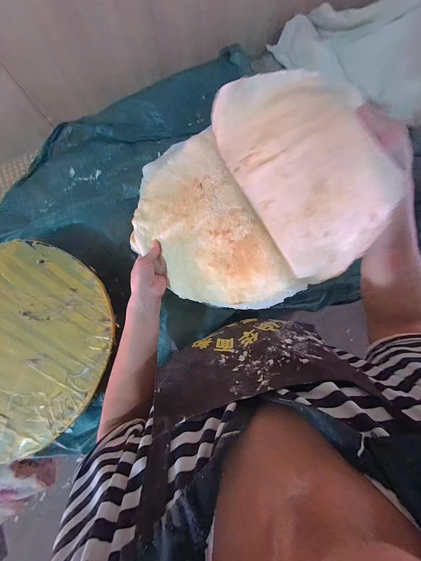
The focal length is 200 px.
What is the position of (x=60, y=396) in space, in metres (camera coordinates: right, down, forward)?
(-0.285, 0.220, 0.390)

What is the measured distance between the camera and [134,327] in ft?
1.168

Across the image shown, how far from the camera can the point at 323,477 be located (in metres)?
0.142

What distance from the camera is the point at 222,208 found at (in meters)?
0.353

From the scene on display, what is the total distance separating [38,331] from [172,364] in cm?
31.1

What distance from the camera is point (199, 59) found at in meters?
0.661

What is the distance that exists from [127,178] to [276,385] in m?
0.631

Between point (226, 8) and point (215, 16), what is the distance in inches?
1.61

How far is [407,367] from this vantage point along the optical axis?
0.706 feet

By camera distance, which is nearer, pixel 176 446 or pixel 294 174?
pixel 176 446

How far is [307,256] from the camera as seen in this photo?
0.297m

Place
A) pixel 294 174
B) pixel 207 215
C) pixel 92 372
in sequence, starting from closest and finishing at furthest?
1. pixel 294 174
2. pixel 207 215
3. pixel 92 372

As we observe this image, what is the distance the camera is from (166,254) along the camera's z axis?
1.305 feet

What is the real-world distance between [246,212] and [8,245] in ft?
1.665

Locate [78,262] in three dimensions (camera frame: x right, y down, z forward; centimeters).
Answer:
(-28.3, -3.9, 43.8)

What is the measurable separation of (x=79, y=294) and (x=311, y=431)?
45.4 centimetres

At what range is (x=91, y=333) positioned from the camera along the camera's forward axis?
1.355 feet

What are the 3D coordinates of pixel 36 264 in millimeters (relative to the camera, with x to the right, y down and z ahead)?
(-370, -34, 435)

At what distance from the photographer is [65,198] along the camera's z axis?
58.3cm

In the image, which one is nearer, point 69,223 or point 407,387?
point 407,387

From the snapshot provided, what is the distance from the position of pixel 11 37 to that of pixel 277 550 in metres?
0.954

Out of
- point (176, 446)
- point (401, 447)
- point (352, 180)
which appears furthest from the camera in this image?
point (352, 180)
